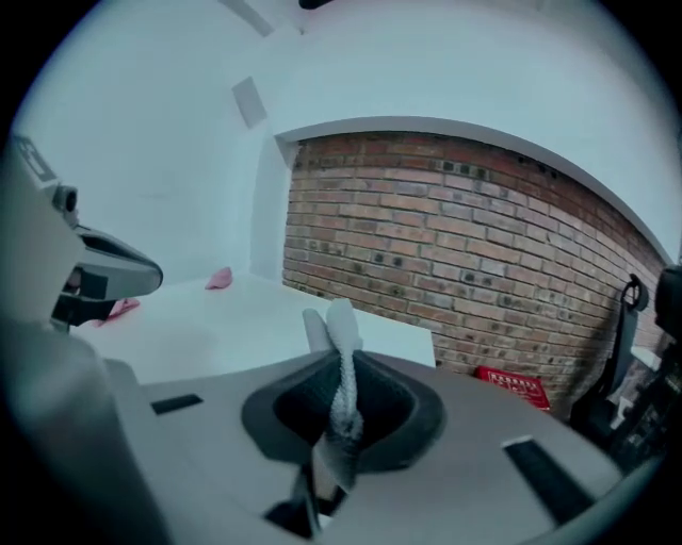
How far does the camera sit from the cloth at (x=345, y=364)? Report lengths in centimetres.
9.5 cm.
Camera distance of the spot at (x=350, y=337)? Report lengths in centimetres.
11.2 cm.
